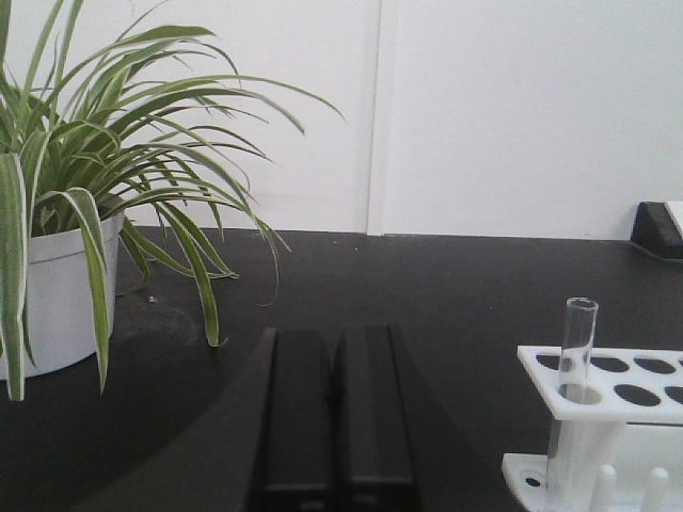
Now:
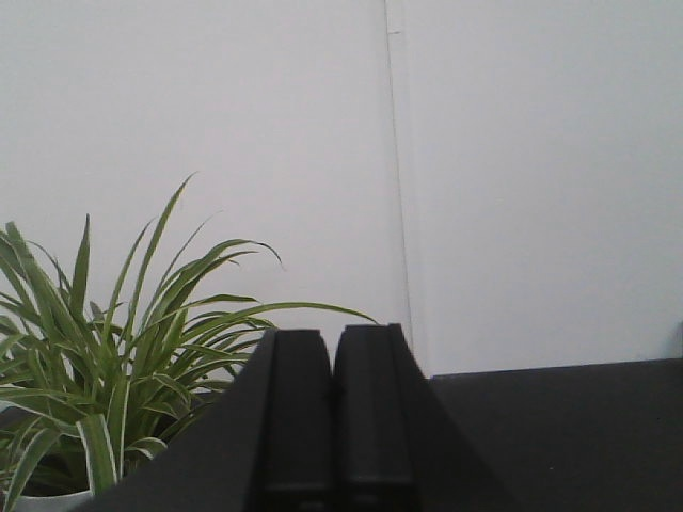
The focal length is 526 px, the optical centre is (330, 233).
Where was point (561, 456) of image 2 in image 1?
[504, 299]
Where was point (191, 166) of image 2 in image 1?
out of view
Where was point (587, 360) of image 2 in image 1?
[538, 233]
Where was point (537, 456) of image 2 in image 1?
[480, 297]
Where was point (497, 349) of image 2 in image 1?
[453, 213]
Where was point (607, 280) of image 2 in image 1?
[574, 154]
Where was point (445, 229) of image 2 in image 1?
[420, 79]
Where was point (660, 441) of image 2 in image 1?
[601, 297]
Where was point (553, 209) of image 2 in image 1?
[535, 71]
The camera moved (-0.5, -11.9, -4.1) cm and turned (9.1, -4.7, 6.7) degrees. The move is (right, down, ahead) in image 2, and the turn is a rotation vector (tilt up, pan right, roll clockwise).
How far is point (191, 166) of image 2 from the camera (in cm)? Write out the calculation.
Match in image 1: out of view, so can't triangulate
Depth ≈ 86.2 cm
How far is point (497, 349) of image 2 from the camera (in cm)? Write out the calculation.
Match in image 1: (453, 213)
Lens distortion: small
With the camera's turn undone = (453, 213) rotated by (-9.1, 4.7, -6.7) degrees = (502, 280)
Parallax in y = 280 − 349 = -69 px
Pixels from centre = 280 − 233 = 47 px
Depth = (focal length × move down − pixels from centre × move ahead) ÷ parallax = (526 × (-11.9) − 47 × (-4.1)) ÷ (-69) = (-6259.4 − (-192.7)) ÷ (-69) = -6066.7 ÷ (-69) = 87.9 cm
